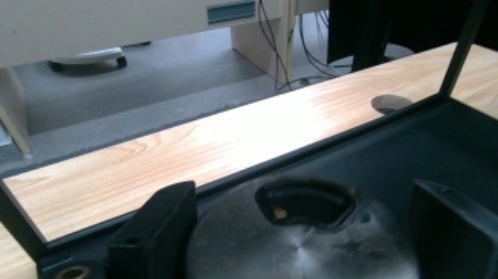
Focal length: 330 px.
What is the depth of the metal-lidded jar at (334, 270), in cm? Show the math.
Actual span ≈ 5.1 cm
Edge pixels: (186, 272), (417, 269)
Span in pixels = √((417 − 186)² + (272 − 269)²) = 231 px
Distance from the camera = focal length × actual span ÷ span in pixels = 330 × 5.1 ÷ 231 = 7.3 cm
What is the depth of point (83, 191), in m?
0.273
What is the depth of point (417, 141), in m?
0.302
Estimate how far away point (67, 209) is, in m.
0.258
